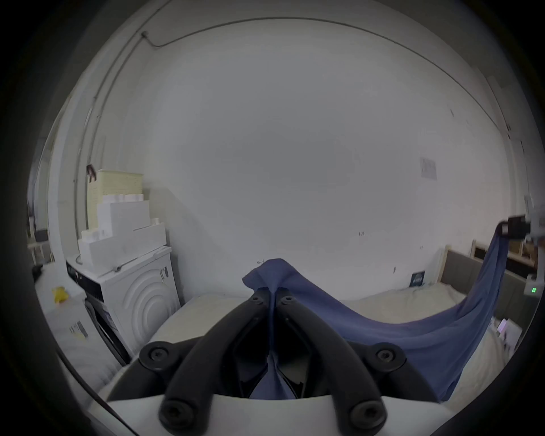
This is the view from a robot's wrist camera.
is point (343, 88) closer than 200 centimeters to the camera yes
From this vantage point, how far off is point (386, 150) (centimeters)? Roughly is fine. Around 87 centimeters.
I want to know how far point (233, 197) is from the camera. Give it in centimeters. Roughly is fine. Close to 96 centimeters.
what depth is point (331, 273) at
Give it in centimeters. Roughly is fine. It's 97 centimeters away.
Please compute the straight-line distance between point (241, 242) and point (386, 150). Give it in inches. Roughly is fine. approx 46 inches
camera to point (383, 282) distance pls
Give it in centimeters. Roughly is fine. I'd say 95 centimeters.
